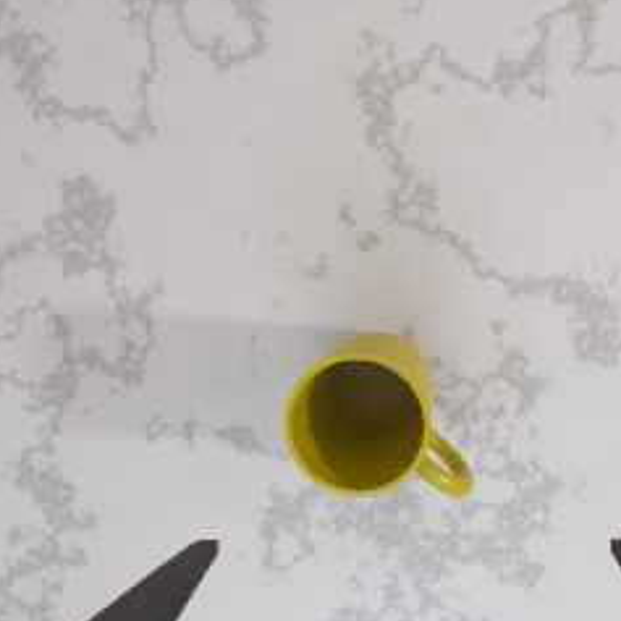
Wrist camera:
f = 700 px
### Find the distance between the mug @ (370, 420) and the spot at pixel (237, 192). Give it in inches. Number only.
6.1

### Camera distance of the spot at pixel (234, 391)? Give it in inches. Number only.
17.2

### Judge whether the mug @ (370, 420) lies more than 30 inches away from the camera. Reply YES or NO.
NO.

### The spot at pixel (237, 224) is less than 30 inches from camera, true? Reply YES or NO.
YES.

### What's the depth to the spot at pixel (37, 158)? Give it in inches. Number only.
17.8

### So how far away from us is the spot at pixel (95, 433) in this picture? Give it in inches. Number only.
17.9

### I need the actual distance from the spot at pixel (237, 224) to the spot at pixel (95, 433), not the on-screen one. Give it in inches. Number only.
6.2

